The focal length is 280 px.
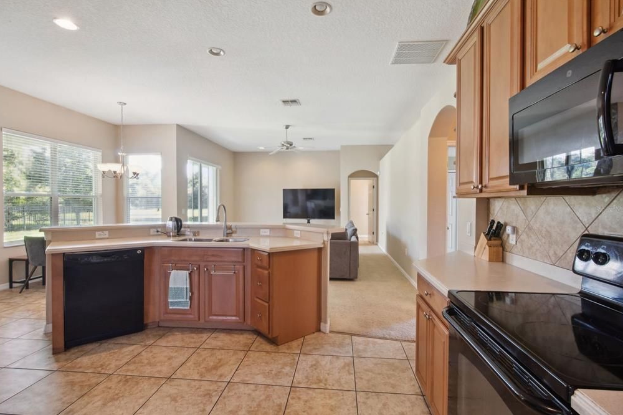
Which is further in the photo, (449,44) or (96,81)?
(96,81)

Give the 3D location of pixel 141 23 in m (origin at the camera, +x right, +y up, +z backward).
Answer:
(-1.48, 1.60, -2.42)

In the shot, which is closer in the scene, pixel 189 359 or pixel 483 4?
pixel 483 4

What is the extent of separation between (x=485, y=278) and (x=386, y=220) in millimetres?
5688

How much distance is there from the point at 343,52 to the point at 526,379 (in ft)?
9.62

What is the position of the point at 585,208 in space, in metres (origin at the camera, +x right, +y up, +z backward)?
(1.31, 0.00, -1.32)

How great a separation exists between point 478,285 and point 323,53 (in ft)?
8.43

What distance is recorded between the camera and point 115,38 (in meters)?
2.63

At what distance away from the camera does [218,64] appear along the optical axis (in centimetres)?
311

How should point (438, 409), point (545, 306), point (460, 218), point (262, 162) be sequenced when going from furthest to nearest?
point (262, 162) → point (460, 218) → point (438, 409) → point (545, 306)

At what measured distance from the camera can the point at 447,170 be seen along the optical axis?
3746mm

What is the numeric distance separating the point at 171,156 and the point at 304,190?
391cm

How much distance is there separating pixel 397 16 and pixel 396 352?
286cm

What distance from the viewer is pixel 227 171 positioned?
8.48 metres

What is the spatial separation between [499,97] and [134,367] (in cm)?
313

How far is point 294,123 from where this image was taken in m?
5.56

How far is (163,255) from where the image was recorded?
2819mm

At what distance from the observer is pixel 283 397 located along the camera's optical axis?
1871 millimetres

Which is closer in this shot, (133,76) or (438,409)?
(438,409)

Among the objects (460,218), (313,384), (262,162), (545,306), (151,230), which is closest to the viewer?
(545,306)

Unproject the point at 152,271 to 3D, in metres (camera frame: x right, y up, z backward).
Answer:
(-1.62, -0.65, -2.83)

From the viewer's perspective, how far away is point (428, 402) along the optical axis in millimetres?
1700

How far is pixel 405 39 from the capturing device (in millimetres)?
2597
